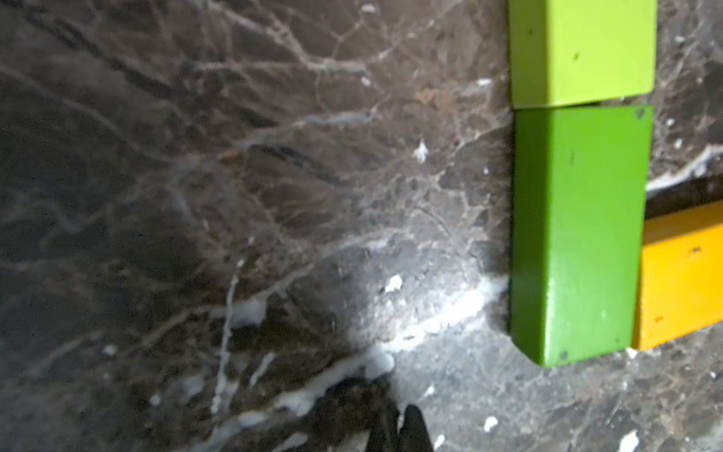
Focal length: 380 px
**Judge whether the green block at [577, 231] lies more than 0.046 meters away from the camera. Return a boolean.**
true

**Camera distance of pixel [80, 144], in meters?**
Pixel [80, 144] sits about 0.075 meters away.

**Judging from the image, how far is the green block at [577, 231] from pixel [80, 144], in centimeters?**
About 10.7 centimeters.

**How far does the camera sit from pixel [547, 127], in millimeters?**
It's about 82 millimeters away.

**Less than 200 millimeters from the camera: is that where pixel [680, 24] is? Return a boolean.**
true

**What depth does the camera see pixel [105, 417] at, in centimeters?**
8.7 centimeters from the camera.

